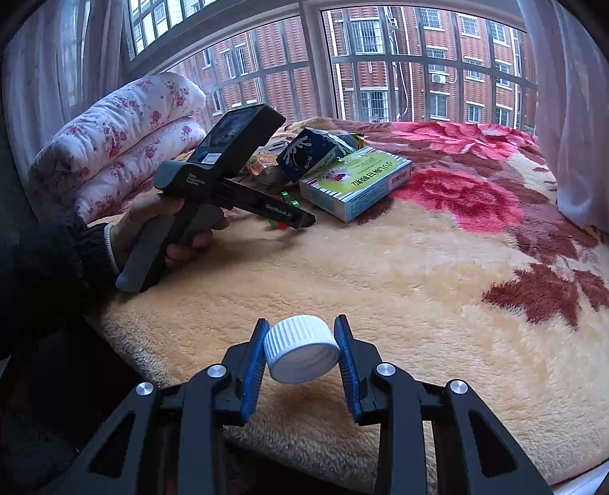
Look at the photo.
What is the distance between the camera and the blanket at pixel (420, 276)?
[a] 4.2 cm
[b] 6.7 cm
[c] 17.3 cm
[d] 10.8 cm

[c] 17.3 cm

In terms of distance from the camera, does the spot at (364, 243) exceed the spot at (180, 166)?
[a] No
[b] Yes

[b] Yes

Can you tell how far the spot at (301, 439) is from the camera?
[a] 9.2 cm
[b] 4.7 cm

[a] 9.2 cm

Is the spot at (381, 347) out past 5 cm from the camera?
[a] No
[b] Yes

[b] Yes

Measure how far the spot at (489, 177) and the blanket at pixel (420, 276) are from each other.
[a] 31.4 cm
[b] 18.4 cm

[a] 31.4 cm

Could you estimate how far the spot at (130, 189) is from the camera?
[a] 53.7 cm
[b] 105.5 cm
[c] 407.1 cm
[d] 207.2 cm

[a] 53.7 cm

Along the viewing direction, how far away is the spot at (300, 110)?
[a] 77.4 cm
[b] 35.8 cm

[a] 77.4 cm

